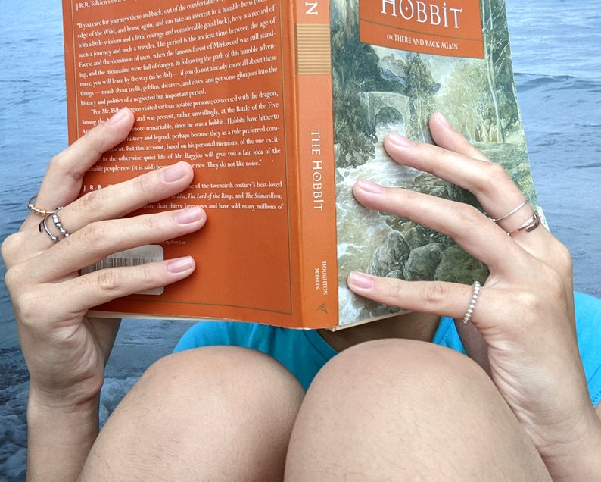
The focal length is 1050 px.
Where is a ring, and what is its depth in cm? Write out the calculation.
Position in the image: (472, 302)
Edge pixels: (465, 323), (479, 281)
Span in the image = √((479 − 465)² + (323 − 281)²) = 44 px
True span ≈ 2.0 cm
Depth = focal length × true span ÷ span in the image = 1050 × 2.0 ÷ 44 = 47.7 cm
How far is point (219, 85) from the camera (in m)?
0.49
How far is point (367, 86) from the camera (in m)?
0.48
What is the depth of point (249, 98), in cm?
48.3
